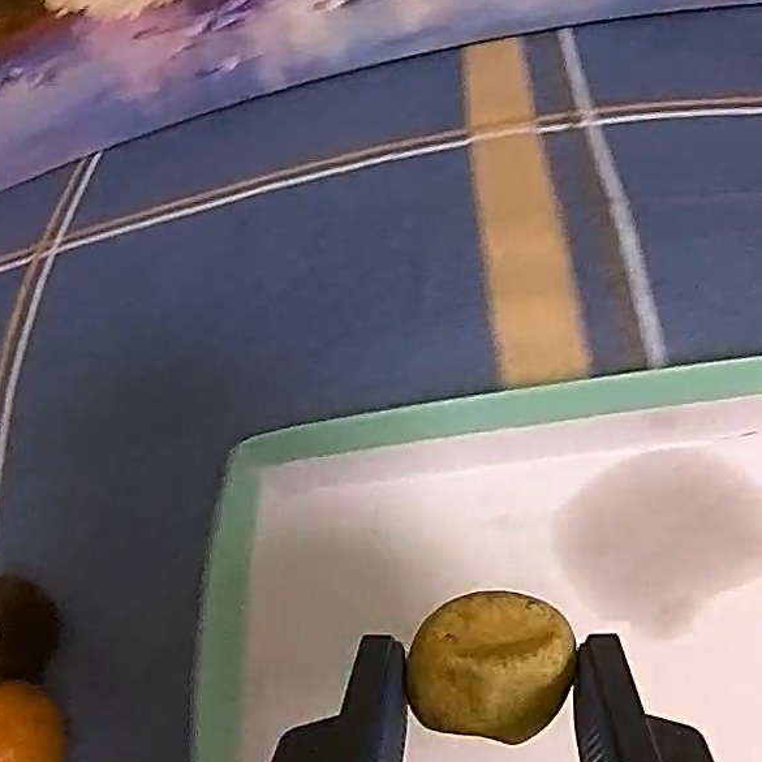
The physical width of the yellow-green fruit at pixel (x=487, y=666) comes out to 0.9in.
